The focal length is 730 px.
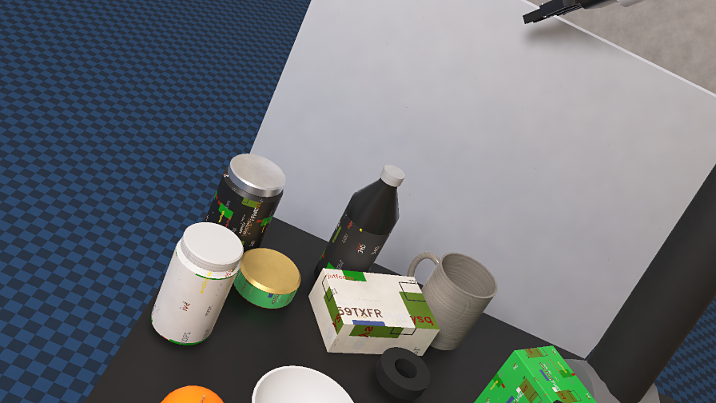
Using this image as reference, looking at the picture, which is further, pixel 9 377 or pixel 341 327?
pixel 9 377

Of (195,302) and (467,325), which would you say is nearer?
(195,302)

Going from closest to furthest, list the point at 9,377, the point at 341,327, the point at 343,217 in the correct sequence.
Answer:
the point at 341,327 → the point at 343,217 → the point at 9,377

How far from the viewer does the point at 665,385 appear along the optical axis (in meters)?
2.425

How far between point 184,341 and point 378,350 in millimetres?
260

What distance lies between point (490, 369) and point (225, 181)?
453 mm

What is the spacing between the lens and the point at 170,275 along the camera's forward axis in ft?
2.627

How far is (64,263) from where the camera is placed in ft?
5.818

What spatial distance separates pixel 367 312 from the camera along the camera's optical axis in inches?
36.85

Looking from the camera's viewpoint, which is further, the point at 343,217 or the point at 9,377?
the point at 9,377

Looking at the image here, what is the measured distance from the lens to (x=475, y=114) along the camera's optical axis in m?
1.308

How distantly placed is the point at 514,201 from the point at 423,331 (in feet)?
1.636

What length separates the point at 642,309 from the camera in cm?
80.4

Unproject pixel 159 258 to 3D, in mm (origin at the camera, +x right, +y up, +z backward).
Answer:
(-520, -150, -1921)

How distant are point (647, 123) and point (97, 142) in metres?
1.587

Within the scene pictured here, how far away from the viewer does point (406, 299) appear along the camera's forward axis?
0.991 meters

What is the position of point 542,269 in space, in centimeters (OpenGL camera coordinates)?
(36.5, -13.3, -144.7)

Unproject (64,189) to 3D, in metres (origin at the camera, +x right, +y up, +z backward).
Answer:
(-0.792, 0.031, -1.978)

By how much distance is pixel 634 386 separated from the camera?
0.827 m

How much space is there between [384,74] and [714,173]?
0.660m

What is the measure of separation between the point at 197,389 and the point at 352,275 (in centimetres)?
31.3

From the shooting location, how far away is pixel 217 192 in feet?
3.162

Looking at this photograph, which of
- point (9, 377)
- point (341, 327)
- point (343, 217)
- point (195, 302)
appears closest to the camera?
point (195, 302)
